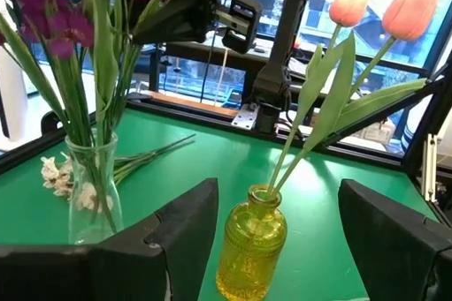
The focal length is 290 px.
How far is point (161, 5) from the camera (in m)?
0.250
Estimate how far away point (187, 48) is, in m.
1.051
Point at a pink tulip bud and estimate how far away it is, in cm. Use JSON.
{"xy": [408, 15], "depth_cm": 18.2}
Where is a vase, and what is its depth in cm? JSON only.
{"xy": [256, 226], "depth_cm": 27.0}
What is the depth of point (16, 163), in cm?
44.0
